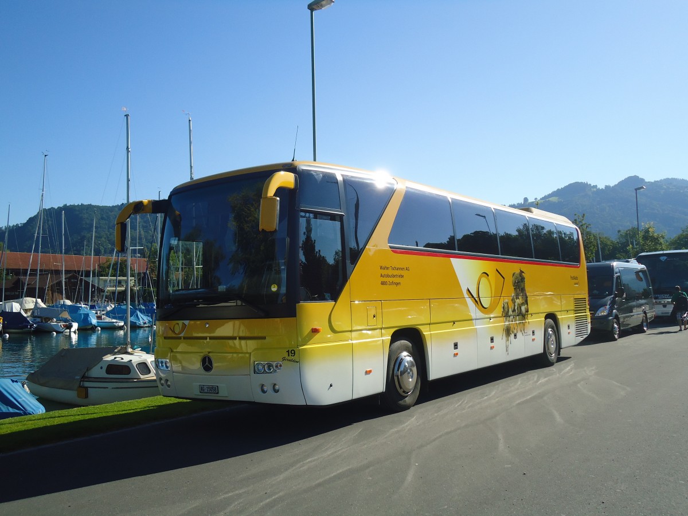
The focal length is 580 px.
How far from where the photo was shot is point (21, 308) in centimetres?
6694

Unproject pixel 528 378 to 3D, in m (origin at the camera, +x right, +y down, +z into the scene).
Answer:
(4.08, 2.65, 12.82)

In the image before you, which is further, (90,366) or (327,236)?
(90,366)

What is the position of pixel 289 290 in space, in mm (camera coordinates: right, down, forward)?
(-710, 428, 7539)

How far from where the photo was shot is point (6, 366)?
123ft

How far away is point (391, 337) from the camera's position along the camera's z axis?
930 cm

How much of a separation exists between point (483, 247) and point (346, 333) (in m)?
5.21

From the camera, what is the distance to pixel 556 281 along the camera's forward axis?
15.7 metres

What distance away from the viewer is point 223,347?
7.85 metres

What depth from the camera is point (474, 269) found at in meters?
11.9

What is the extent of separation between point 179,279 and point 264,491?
12.6ft

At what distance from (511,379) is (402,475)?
7427 millimetres

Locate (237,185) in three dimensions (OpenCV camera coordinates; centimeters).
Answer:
(-150, -102, 816)

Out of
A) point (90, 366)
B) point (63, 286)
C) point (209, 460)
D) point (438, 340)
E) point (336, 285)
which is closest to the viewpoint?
point (209, 460)

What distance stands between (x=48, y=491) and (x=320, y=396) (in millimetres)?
3242

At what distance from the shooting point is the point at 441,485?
559 centimetres

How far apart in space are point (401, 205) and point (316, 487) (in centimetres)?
535

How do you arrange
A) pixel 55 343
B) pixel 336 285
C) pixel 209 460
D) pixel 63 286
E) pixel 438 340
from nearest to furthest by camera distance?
1. pixel 209 460
2. pixel 336 285
3. pixel 438 340
4. pixel 55 343
5. pixel 63 286

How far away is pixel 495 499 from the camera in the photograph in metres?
5.17

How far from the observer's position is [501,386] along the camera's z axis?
1180 cm

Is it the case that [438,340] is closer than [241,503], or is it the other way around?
[241,503]

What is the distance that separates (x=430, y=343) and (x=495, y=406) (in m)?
1.48
